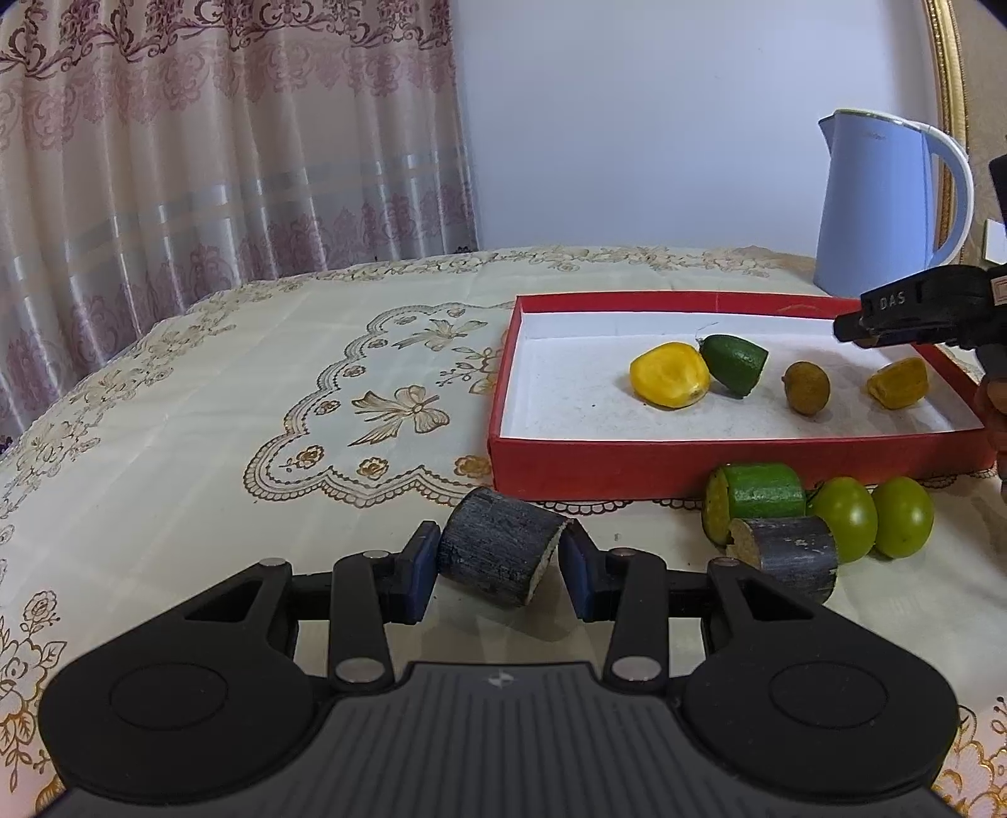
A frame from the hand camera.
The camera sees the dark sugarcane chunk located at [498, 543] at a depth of 13.2 cm.
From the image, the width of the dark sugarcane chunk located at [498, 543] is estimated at 3.3 cm.
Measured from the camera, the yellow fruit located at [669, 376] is 25.0 cm away.
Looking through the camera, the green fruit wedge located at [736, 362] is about 24.6 cm away.
